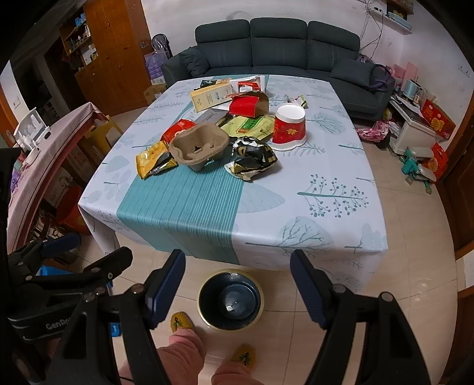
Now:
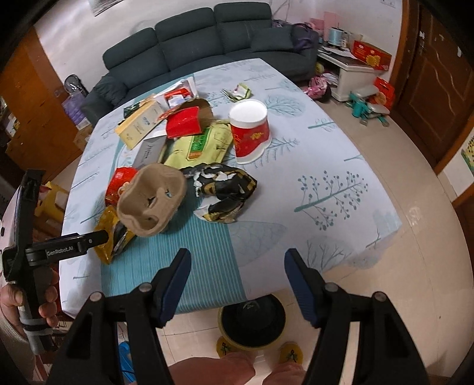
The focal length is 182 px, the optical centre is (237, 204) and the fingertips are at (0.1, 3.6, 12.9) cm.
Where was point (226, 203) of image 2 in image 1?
[248, 161]
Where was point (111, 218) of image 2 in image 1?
[161, 148]
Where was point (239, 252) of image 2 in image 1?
[242, 202]
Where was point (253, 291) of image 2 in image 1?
[238, 233]
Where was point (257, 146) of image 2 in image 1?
[290, 141]
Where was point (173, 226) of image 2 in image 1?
[205, 169]
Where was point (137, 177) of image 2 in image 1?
[195, 128]
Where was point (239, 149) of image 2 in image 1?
[276, 136]
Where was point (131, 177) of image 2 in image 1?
[190, 127]
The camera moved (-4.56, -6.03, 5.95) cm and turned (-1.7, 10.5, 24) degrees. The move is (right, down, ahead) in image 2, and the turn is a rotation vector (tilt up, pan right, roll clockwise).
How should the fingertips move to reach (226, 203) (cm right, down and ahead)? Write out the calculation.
In image 1: (248, 161)
Lens distortion: small
With the camera's turn undone = (248, 161) rotated by (1.7, -10.5, -24) degrees = (195, 161)
Parallax in y = 161 - 203 = -42 px
Pixels from centre = 161 - 204 = -43 px
Depth = (focal length * move down - pixels from centre * move ahead) / parallax = (182 * (-6.03) - (-43) * 5.95) / (-42) = (-1097.46 - (-255.85)) / (-42) = -841.61 / (-42) = 20.0 cm
Right of the camera = (x - centre x) * depth / focal length = (226 - 237) * 20.0 / 182 = -1.2 cm
Down from the camera = (y - centre y) * depth / focal length = (203 - 204) * 20.0 / 182 = -0.1 cm
From the fingertips = (right, down, depth) - fingertips = (-1.2, -0.1, 20.0) - (0.1, 3.6, 12.9) = (-1.3, -3.7, 7.1) cm
Between the fingers? no
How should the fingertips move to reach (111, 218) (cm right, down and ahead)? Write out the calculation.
In image 1: (161, 148)
Lens distortion: too large to triangulate
Estimated depth ~ 23.5 cm
Right of the camera ~ -19.9 cm
Down from the camera ~ 2.3 cm
From the fingertips = (right, down, depth) - fingertips = (-19.9, 2.3, 23.5) - (0.1, 3.6, 12.9) = (-20.0, -1.3, 10.6) cm
Between the fingers? no
